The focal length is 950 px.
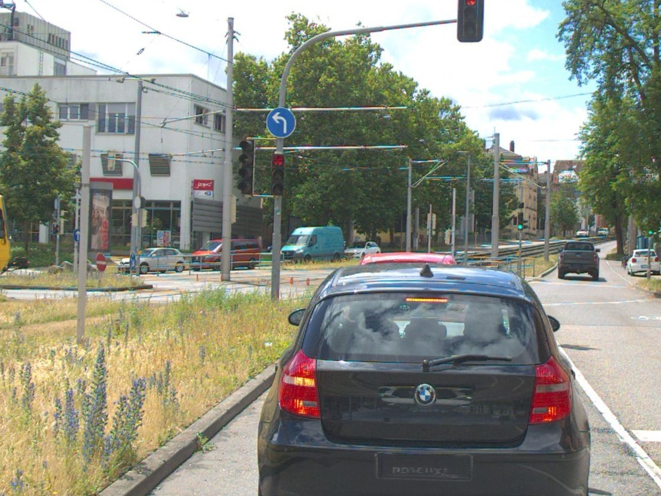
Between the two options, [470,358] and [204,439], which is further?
[204,439]

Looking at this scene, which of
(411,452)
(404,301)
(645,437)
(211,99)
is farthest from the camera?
(211,99)

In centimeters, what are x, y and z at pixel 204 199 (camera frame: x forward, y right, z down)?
(7160, -937, -348)

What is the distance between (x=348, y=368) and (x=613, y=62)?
37122mm

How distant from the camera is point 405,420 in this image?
4310 millimetres

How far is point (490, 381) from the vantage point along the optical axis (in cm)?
435

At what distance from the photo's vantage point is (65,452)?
5974 mm

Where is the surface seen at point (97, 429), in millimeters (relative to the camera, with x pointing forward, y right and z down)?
(6224, -1495, 1114)

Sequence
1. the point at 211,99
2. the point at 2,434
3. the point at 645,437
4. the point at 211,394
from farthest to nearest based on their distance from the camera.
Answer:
the point at 211,99
the point at 211,394
the point at 645,437
the point at 2,434

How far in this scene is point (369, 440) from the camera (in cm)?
443

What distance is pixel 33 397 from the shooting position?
26.1 ft

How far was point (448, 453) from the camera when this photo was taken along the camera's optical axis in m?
4.19

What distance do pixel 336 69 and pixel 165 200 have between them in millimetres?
16580

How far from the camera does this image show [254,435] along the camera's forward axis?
774cm

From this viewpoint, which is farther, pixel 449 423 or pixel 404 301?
pixel 404 301

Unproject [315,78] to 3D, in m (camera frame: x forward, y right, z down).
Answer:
(74.57, -1.13, -12.58)

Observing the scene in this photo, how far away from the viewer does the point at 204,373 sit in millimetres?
10192

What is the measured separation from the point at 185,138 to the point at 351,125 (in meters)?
12.6

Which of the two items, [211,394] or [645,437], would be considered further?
[211,394]

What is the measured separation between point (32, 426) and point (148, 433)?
83cm

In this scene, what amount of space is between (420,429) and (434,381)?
0.22 metres

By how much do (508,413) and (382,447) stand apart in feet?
1.97

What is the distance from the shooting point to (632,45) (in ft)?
126
